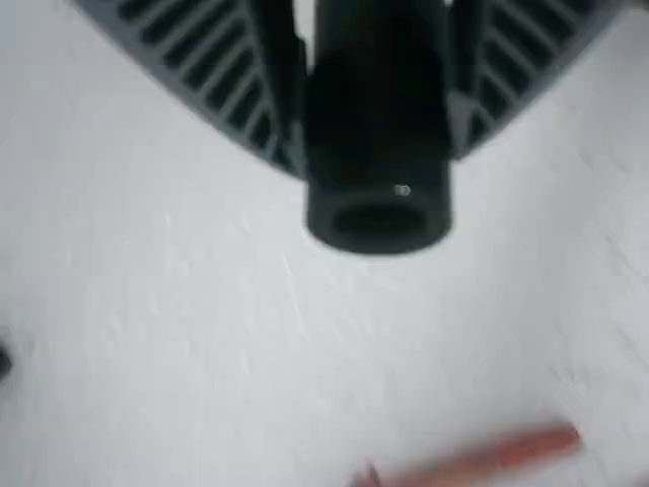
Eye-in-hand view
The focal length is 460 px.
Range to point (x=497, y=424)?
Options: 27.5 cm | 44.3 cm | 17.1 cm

27.5 cm

